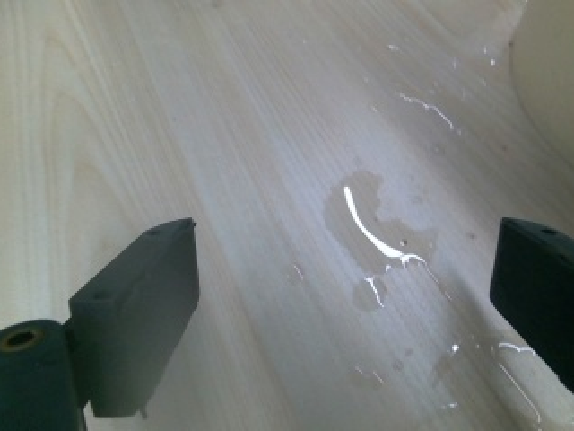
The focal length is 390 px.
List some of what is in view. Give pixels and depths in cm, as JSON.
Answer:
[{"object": "wet puddle", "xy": [379, 225], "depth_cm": 12.8}]

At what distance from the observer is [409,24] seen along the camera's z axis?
6.56 inches

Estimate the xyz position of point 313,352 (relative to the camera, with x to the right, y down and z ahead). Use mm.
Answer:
(8, 40, 114)

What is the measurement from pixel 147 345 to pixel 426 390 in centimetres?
7.6

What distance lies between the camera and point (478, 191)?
0.128 metres

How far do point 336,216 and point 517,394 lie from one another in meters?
0.073

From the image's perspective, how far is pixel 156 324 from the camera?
0.074 metres

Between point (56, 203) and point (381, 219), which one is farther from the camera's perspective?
point (56, 203)

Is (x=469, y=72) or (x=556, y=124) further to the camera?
(x=469, y=72)

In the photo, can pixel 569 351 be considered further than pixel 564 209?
No

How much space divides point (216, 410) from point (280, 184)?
7.4cm

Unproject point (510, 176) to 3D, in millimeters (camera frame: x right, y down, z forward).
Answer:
(77, -13, 129)

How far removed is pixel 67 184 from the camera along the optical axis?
0.499 ft

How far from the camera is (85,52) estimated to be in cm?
18.5

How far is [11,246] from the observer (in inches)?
5.63

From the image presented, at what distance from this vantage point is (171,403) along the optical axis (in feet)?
0.371

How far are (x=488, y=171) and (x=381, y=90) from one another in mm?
52

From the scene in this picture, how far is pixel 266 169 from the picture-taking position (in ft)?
0.470
